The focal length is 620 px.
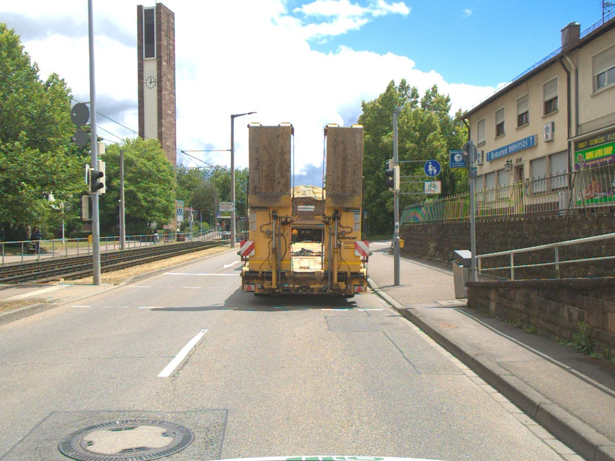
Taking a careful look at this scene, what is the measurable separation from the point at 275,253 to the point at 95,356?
16.4 feet

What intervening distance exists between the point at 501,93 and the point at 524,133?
9.48ft

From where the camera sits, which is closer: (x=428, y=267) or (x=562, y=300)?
(x=562, y=300)

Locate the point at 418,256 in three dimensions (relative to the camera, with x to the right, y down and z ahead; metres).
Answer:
(4.98, 1.08, 27.84)

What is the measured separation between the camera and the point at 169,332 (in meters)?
9.03

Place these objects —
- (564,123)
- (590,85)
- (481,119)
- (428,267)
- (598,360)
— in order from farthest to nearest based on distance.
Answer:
(481,119) → (564,123) → (590,85) → (428,267) → (598,360)

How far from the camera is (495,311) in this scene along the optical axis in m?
10.1

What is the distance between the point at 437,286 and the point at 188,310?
6516mm

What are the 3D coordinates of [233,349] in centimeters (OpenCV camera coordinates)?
(-94, 144, 787)

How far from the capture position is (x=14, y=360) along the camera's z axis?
7.24 metres

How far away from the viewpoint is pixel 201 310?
11698mm

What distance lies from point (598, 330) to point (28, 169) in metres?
35.8

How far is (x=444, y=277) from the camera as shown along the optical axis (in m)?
17.3

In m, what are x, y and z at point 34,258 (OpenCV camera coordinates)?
(-14.65, 1.43, 33.23)

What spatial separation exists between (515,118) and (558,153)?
502 centimetres

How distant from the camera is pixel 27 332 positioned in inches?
360

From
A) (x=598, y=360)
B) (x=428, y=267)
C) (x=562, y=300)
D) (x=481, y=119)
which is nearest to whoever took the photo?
(x=598, y=360)

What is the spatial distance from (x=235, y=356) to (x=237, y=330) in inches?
74.0

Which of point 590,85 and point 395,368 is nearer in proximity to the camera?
point 395,368

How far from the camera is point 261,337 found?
29.1 feet

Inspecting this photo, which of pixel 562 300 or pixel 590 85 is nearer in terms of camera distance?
pixel 562 300

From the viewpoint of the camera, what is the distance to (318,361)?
7.17 metres

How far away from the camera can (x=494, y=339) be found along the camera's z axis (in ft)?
26.1
